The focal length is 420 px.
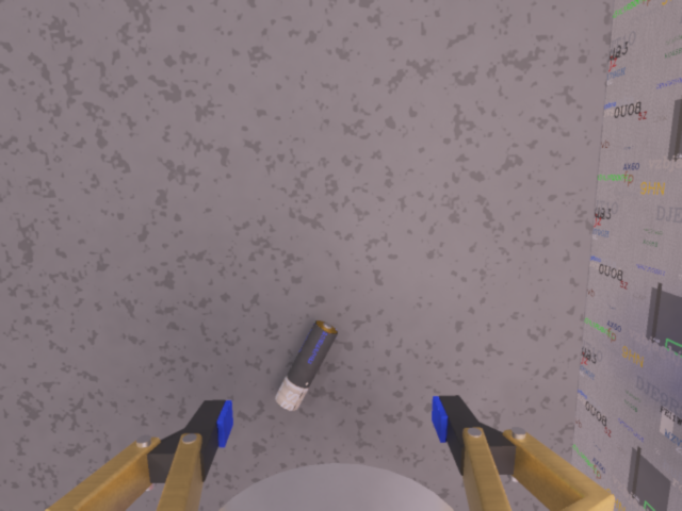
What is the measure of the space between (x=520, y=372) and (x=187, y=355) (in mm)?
192

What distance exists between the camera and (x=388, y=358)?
0.24 meters

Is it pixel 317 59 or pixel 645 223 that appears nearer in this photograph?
pixel 317 59

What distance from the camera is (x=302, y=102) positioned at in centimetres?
21.5

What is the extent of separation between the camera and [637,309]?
689 mm

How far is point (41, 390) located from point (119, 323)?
2.46 inches

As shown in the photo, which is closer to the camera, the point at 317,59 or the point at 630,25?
the point at 317,59

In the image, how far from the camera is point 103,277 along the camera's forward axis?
0.752 ft

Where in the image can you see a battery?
(306, 365)

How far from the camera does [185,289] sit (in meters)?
0.23

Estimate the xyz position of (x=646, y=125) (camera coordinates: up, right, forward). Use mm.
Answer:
(205, 479, 662)

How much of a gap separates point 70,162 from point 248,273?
0.351 feet

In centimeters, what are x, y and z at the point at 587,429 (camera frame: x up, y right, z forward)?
(-34.4, 48.7, 83.3)

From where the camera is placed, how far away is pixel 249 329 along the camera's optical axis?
0.776 feet

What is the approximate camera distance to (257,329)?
0.24 m

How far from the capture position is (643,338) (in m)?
0.68

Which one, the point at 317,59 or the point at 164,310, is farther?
the point at 164,310

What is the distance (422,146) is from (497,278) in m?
0.08
